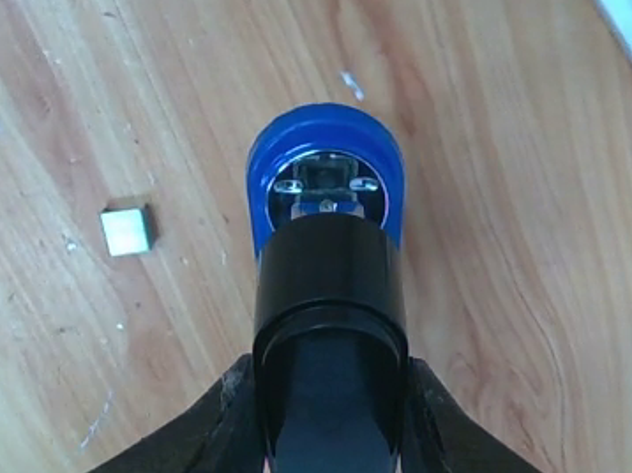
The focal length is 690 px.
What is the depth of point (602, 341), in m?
0.25
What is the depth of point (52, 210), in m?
0.20
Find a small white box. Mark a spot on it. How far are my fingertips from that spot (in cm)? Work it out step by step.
Where the fingertips would meet: at (335, 372), depth ~ 14.9 cm
Small white box: at (129, 237), depth ~ 20.4 cm
Forward = object depth - fingertip depth = 20.4 - 14.9 = 5.5 cm
Right of the fingertips ~ -6.4 cm
Down from the fingertips ~ -3.3 cm
Total distance = sqrt(forward**2 + right**2 + down**2) = sqrt(5.5**2 + (-6.4)**2 + (-3.3)**2) = 9.1 cm
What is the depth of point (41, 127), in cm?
19.6
